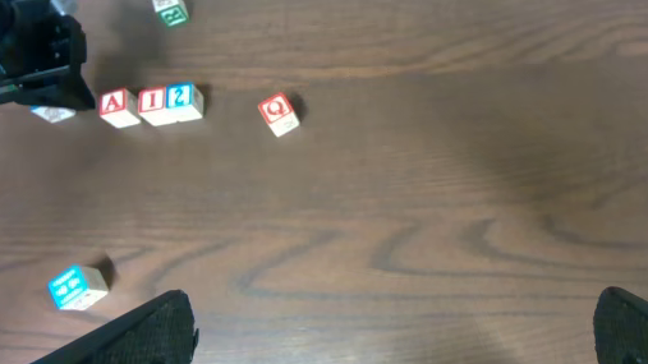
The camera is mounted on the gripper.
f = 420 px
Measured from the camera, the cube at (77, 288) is 39 centimeters away.
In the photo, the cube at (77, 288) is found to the left of the gripper.
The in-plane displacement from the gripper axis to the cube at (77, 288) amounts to 29 centimeters to the left and 19 centimeters down.
